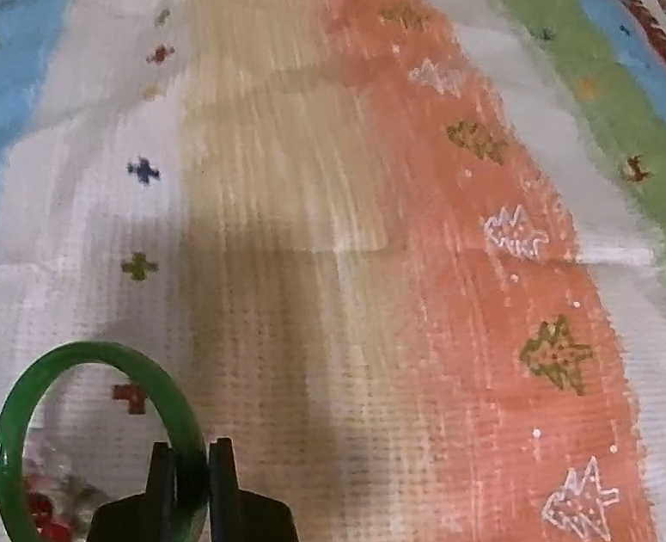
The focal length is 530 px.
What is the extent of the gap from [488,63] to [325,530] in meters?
0.339

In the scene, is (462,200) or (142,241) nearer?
(142,241)

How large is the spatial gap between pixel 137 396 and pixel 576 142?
318 mm

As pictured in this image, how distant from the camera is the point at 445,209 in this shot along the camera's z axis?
0.269m

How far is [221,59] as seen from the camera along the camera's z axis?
0.320m

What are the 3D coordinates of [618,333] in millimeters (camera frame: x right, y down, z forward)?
(152, 27, 248)

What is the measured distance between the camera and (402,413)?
0.672 ft

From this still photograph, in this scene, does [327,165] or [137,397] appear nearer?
[137,397]

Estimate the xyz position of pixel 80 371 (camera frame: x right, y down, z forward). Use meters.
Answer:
(-0.101, 0.040, 0.193)

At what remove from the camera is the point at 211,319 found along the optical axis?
0.214m

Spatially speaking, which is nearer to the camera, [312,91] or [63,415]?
[63,415]

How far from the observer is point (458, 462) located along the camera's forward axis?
0.649ft

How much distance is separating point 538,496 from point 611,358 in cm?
8.5

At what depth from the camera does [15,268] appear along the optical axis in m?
0.215

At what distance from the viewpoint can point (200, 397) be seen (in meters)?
0.195

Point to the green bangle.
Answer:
[21, 425]

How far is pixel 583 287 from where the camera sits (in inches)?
10.18

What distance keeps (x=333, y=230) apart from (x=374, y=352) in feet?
0.206
